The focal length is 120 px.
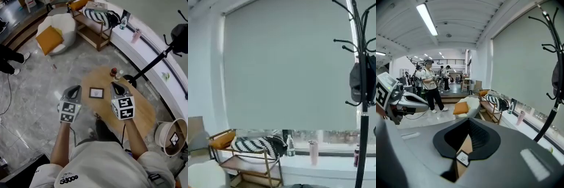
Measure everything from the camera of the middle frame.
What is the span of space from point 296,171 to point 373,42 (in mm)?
1599

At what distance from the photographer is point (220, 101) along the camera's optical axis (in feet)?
5.814

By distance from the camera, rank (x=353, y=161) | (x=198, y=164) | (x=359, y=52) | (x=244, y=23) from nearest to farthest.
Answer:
(x=359, y=52)
(x=353, y=161)
(x=198, y=164)
(x=244, y=23)

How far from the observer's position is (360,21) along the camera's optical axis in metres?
0.642

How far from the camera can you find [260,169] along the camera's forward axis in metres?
1.036

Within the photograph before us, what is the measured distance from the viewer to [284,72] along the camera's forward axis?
1441 millimetres

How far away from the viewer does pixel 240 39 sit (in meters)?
1.736

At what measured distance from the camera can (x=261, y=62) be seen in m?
1.572

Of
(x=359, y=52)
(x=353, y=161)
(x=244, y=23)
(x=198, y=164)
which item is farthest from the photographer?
(x=244, y=23)

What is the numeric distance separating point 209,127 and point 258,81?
1034 mm

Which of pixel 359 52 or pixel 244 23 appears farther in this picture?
pixel 244 23

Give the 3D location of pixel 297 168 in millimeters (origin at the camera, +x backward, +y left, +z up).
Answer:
(-1116, -148, -772)

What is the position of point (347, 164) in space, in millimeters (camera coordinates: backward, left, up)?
(-998, -669, -715)

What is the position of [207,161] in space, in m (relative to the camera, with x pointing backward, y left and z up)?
(-1.252, 0.933, -0.752)

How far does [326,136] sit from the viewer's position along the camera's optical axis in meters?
1.369

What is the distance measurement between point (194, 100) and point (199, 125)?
0.416 m

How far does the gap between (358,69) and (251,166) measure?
4.232 feet

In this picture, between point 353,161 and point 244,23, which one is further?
point 244,23

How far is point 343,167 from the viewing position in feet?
3.180

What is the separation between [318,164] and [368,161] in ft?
1.865

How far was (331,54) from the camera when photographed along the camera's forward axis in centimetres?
123.2

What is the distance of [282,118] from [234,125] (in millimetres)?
793
